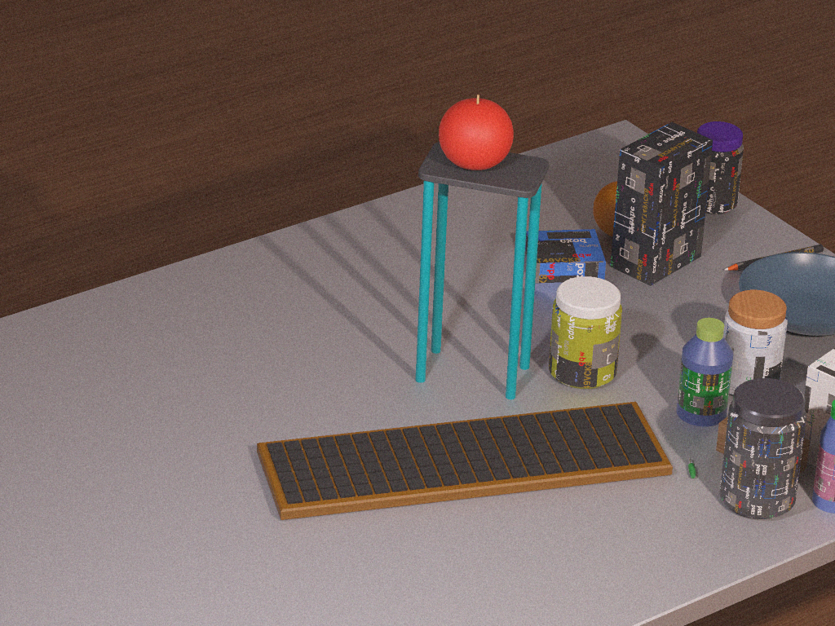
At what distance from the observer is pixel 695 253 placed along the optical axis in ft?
11.697

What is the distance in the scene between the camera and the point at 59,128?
5.134 meters

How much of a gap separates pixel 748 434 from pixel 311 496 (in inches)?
18.31

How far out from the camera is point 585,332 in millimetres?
3272

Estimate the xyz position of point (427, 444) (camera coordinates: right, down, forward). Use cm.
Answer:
(1.1, 14.3, 318.3)

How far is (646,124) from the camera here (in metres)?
5.226

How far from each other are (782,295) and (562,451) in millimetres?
459

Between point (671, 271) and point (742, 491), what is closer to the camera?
point (742, 491)

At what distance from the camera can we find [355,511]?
310.0 cm

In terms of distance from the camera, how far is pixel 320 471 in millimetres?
3132

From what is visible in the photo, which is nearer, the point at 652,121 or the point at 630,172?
the point at 630,172

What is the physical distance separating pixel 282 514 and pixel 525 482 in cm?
26.6

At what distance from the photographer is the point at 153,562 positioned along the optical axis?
3012 mm

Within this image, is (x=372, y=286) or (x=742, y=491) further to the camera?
(x=372, y=286)

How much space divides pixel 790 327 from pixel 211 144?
191.1 cm

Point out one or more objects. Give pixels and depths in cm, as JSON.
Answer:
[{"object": "jar", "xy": [585, 332], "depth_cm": 327.2}, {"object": "keyboard", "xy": [461, 460], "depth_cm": 316.0}]

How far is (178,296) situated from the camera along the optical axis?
3.458 meters

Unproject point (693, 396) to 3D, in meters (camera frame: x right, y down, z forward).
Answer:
(0.307, 0.093, 3.246)
